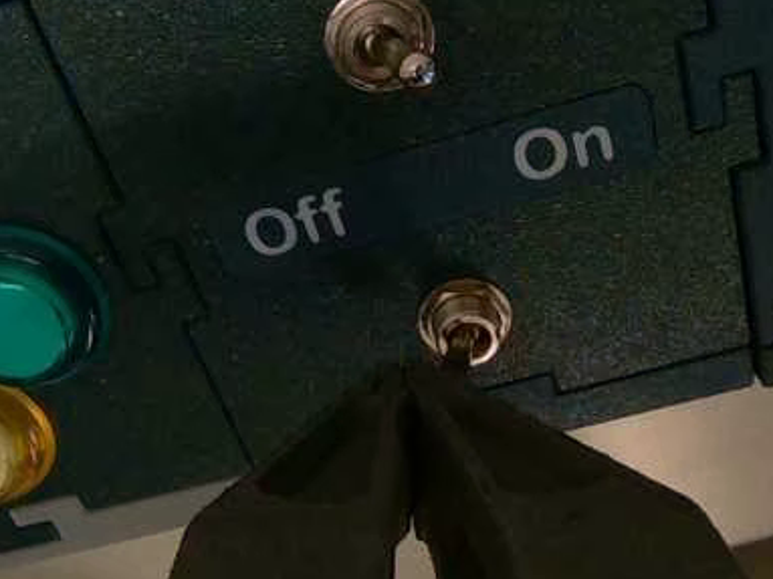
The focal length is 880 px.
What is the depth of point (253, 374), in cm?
16.5
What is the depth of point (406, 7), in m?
0.13
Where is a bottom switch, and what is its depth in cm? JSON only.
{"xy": [463, 325], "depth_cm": 15.5}
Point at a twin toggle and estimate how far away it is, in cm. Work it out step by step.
Location: (382, 39)
Edges: (323, 41), (434, 34)
Apparent span = sqrt((434 - 323)^2 + (41 - 34)^2) = 111 px
Real span ≈ 1.7 cm
Depth = focal length * real span / apparent span = 880 * 1.7 / 111 = 13.5 cm
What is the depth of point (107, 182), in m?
0.15
